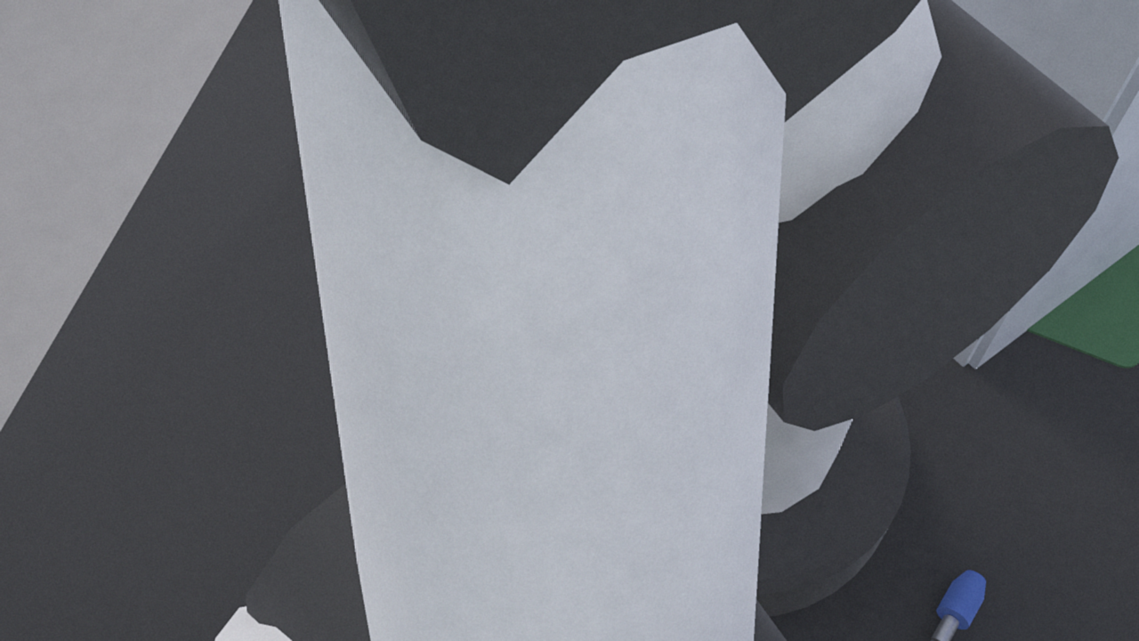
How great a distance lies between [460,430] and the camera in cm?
16.5

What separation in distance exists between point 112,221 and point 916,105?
4.501 ft

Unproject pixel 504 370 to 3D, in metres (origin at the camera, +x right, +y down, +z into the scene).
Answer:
(-0.010, 0.007, 0.158)

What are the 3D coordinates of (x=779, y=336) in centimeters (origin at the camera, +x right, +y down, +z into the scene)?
(5.0, 0.4, 25.5)

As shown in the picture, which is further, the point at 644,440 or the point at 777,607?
the point at 777,607

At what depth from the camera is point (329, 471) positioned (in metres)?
0.460

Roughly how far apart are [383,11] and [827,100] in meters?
0.118

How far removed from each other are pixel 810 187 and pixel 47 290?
133.1 centimetres

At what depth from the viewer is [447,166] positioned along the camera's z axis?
146 mm

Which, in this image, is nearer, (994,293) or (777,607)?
(994,293)

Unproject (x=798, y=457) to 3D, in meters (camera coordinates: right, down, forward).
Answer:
(0.080, 0.048, 0.373)

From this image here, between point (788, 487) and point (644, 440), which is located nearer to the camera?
point (644, 440)

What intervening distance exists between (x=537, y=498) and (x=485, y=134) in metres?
0.061

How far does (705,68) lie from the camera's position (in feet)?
0.481

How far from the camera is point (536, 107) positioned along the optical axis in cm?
13.7

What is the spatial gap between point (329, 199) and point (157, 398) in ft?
1.167

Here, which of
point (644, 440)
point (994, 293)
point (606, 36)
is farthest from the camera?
point (994, 293)

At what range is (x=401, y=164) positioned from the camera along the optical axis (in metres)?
0.149

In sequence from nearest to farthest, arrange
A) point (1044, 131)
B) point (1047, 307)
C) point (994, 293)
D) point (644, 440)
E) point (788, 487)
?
point (644, 440), point (1044, 131), point (994, 293), point (788, 487), point (1047, 307)

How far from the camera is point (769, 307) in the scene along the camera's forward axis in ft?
0.591

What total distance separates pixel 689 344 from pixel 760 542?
25.9cm

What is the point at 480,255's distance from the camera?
150 mm

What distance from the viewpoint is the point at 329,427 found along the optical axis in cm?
47.2
